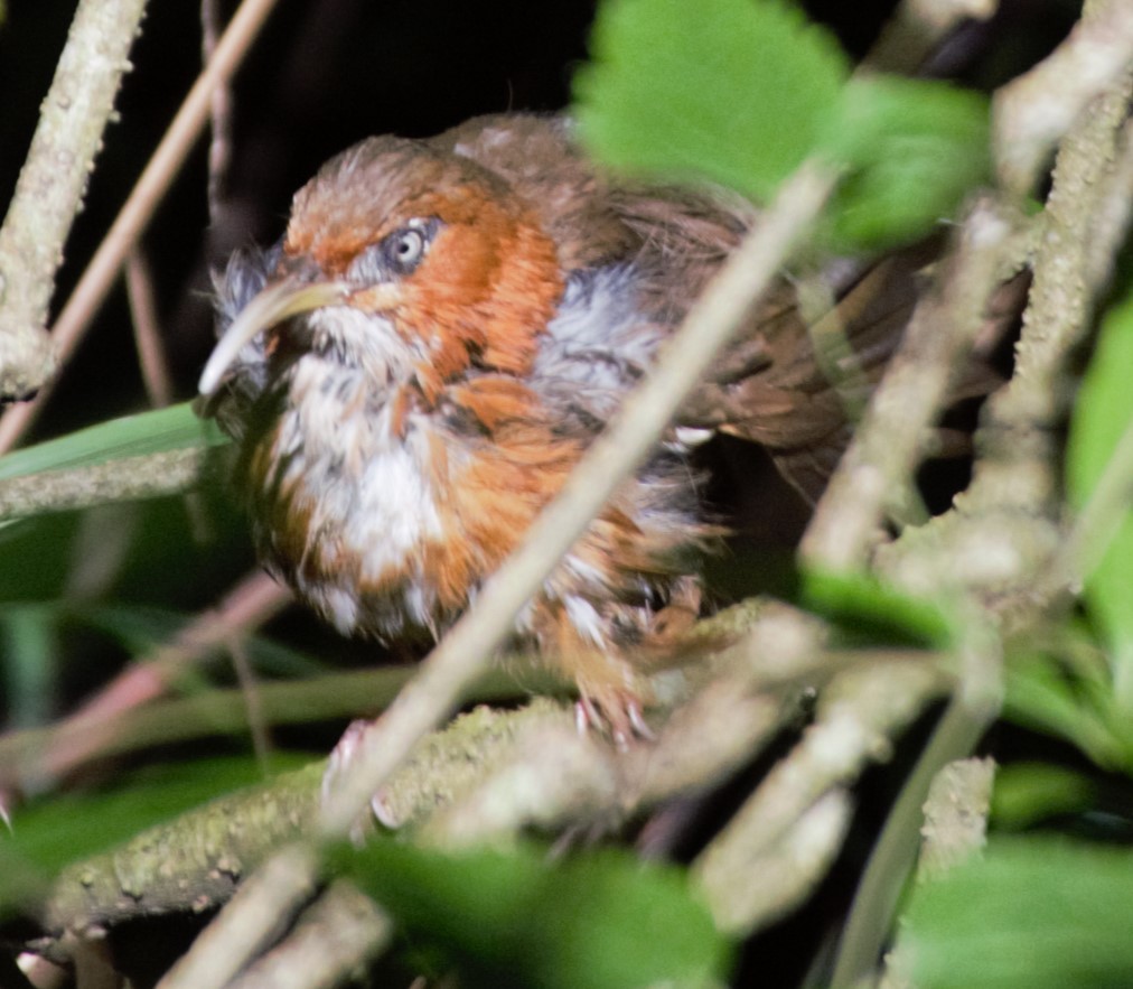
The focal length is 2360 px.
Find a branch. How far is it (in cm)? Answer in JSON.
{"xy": [910, 397], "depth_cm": 38.6}
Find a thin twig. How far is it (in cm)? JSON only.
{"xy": [911, 801], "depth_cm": 34.5}
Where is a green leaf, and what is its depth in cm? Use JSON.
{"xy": [545, 915], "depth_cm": 29.8}
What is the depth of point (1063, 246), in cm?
46.8
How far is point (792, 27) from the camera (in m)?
0.310
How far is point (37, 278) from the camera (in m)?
0.530
